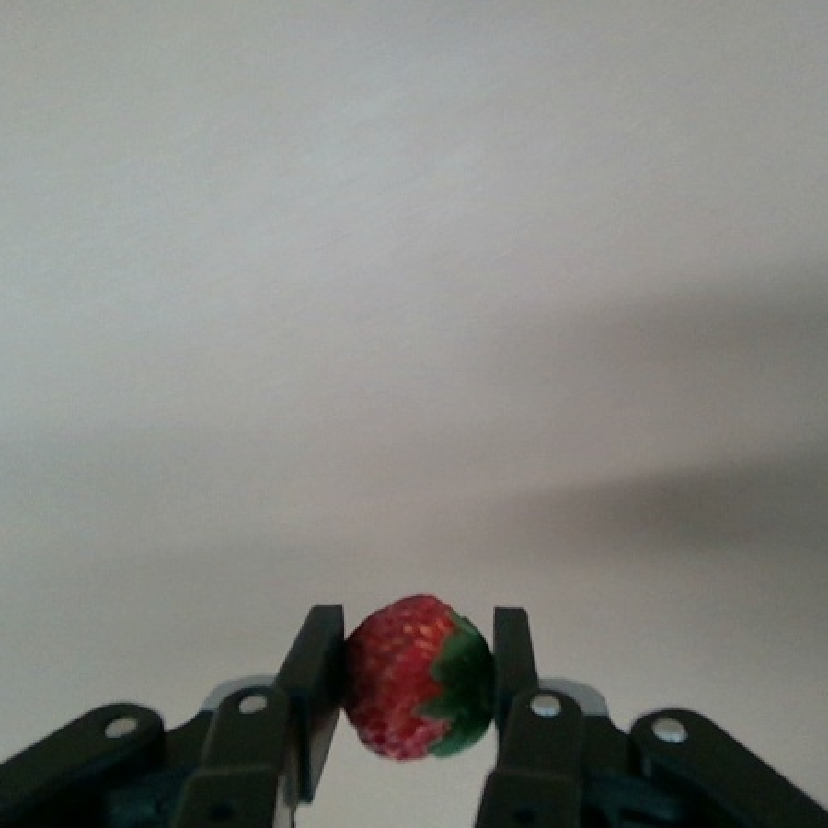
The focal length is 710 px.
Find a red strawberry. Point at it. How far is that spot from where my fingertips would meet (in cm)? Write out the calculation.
Where the fingertips would meet: pixel (421, 648), depth ≈ 16.4 cm
Red strawberry: pixel (411, 678), depth ≈ 15.5 cm
Forward = object depth - fingertip depth = 15.5 - 16.4 = -0.9 cm
Right of the fingertips ≈ -0.2 cm
Down from the fingertips ≈ 0.4 cm
Distance = √(forward² + right² + down²) = √((-0.9)² + (-0.2)² + 0.4²) = 1.0 cm
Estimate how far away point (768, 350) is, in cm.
26.0
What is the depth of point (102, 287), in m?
0.301
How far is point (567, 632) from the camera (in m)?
0.298
